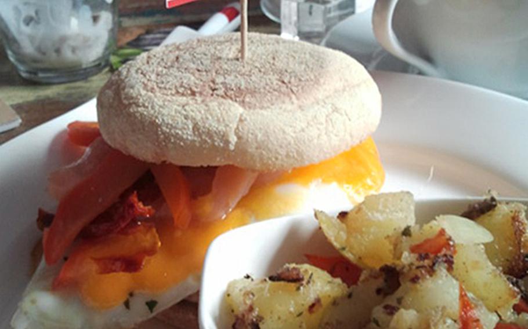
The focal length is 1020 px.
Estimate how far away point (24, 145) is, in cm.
39.8
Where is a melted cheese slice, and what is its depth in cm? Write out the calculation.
Pixel: (248, 210)
Edge pixels: (83, 298), (376, 154)
Size in the image = sqrt((376 - 83)**2 + (298 - 154)**2) = 326 px
Actual size ~ 10.9 cm
Depth = focal length * actual size / size in the image = 1020 * 10.9 / 326 = 34.1 cm
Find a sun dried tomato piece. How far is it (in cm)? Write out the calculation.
Pixel: (109, 254)
Edge pixels: (54, 280), (157, 234)
Size in the image = sqrt((157 - 54)**2 + (280 - 234)**2) = 113 px
Actual size ~ 3.7 cm
Depth = focal length * actual size / size in the image = 1020 * 3.7 / 113 = 33.4 cm
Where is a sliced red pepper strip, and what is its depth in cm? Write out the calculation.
Pixel: (90, 200)
Edge pixels: (44, 258), (129, 157)
Size in the image = sqrt((129 - 44)**2 + (258 - 157)**2) = 132 px
Actual size ~ 4.4 cm
Depth = focal length * actual size / size in the image = 1020 * 4.4 / 132 = 34.0 cm
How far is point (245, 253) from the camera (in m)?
0.297
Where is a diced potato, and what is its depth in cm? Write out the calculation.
Pixel: (371, 227)
Edge pixels: (333, 245), (413, 207)
Size in the image = sqrt((413 - 333)**2 + (245 - 207)**2) = 89 px
Actual size ~ 2.5 cm
Depth = focal length * actual size / size in the image = 1020 * 2.5 / 89 = 28.7 cm
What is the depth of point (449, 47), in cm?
42.9
